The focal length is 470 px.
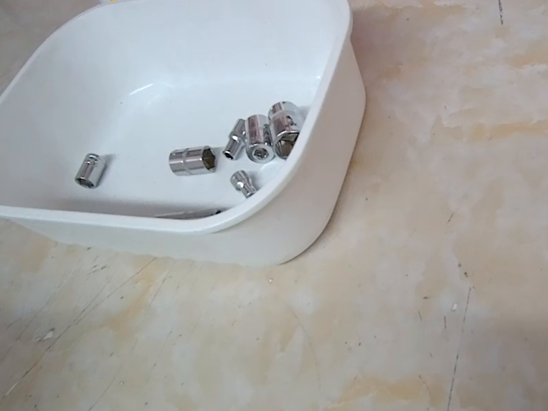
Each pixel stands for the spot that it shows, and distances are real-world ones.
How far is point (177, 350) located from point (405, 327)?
5.19 inches

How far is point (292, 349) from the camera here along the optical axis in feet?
0.801

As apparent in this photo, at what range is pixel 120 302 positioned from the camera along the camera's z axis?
0.319 meters

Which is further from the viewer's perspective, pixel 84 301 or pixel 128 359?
pixel 84 301

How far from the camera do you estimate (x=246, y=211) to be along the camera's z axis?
0.215 m

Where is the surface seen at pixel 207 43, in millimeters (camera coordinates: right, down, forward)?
(-42, -108, 362)

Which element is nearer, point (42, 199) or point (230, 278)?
point (230, 278)

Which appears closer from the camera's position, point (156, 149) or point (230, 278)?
point (230, 278)

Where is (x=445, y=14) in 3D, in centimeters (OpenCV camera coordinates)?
(12.5, -13.0, 32.4)

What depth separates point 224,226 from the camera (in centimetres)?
21.9

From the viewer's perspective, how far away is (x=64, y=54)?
0.395 metres

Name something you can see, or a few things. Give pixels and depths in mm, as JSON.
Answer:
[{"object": "storage box", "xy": [270, 242], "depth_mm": 243}]

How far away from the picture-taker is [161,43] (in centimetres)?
38.3

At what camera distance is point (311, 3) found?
0.293m

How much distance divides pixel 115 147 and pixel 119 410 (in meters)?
0.200

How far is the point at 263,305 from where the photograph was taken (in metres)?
0.267

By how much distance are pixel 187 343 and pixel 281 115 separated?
0.454 ft

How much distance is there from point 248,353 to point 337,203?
0.308 ft
